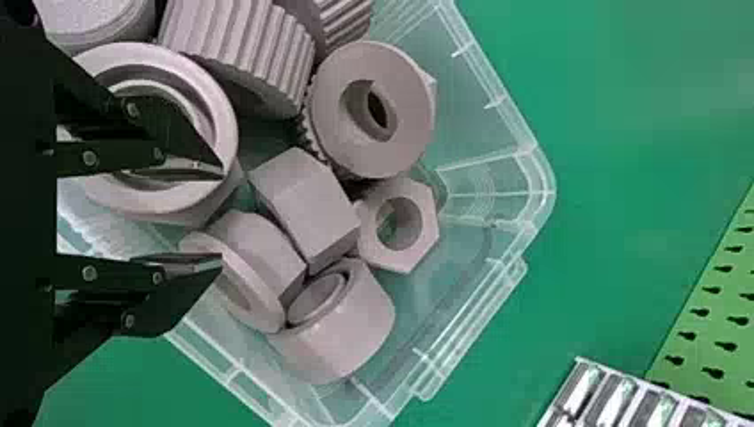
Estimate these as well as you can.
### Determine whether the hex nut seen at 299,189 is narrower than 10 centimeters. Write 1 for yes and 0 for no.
1

